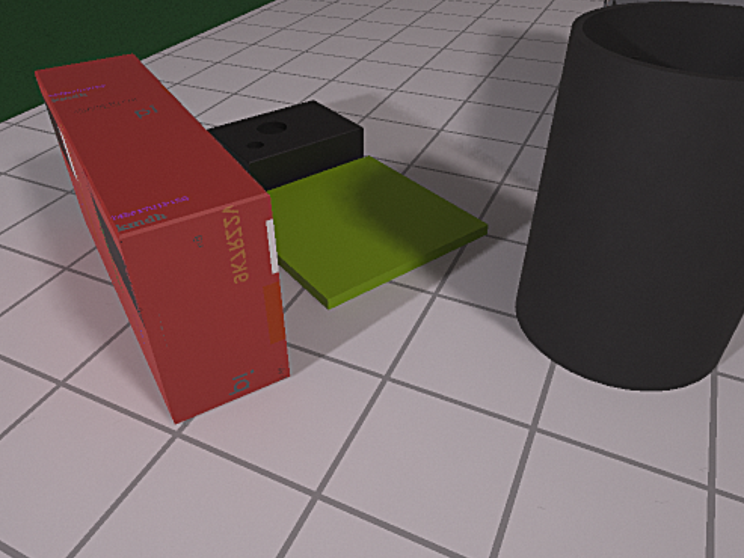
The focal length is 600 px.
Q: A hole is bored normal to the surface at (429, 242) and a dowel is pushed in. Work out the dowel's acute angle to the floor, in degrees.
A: Roughly 89 deg.
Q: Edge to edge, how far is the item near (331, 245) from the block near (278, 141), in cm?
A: Roughly 0.5 cm.
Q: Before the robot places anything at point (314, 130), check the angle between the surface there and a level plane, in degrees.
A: Roughly 0 deg.
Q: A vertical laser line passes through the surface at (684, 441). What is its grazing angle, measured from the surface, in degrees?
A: Roughly 90 deg.
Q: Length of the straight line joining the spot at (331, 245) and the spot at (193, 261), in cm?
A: Roughly 10.8 cm.
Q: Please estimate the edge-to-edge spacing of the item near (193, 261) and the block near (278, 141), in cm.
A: Roughly 3.6 cm.
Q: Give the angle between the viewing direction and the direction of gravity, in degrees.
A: Roughly 52 deg.
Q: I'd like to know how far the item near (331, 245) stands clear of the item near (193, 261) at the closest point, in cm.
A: Roughly 2.0 cm.
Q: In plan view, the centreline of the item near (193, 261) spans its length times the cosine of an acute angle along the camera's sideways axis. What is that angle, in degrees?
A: Roughly 58 deg.
